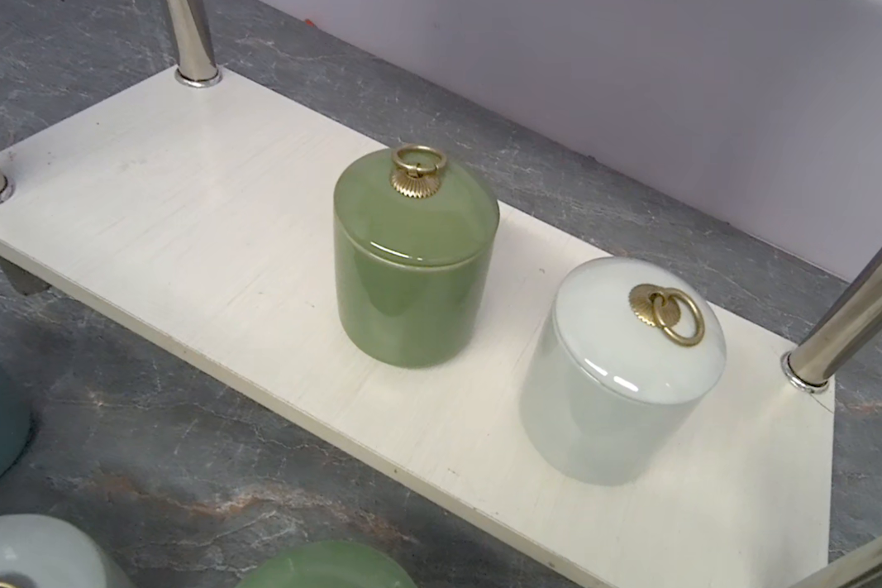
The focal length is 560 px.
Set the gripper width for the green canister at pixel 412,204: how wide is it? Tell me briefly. Maybe 2.7 inches.
